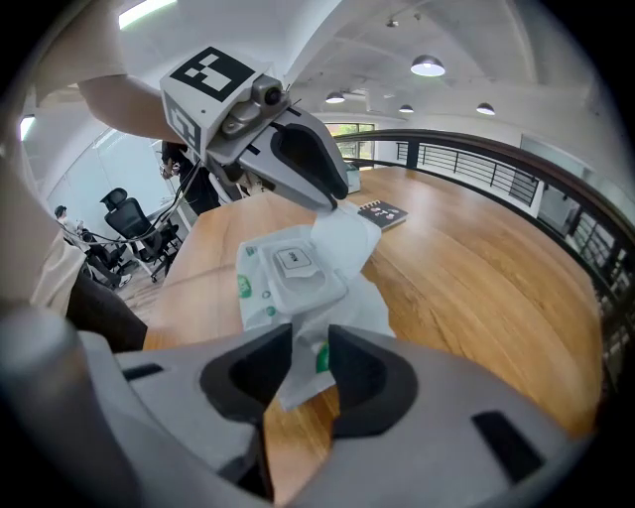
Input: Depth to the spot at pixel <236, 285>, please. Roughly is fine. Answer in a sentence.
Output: It's roughly 208 mm from the lens.
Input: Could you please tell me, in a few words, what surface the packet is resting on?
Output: A wooden table top
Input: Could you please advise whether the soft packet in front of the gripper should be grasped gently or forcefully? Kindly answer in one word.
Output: Gently
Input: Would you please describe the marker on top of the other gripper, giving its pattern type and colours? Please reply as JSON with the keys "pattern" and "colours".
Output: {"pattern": "square blocky fiducial marker", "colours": ["black", "white"]}
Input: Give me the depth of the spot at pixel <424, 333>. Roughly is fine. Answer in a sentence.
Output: It's 112 mm away.
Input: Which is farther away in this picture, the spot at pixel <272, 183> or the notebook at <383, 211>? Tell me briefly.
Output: the notebook at <383, 211>
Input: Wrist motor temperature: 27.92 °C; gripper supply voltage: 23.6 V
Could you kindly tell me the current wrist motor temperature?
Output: The wrist motor temperature is 27.92 °C.
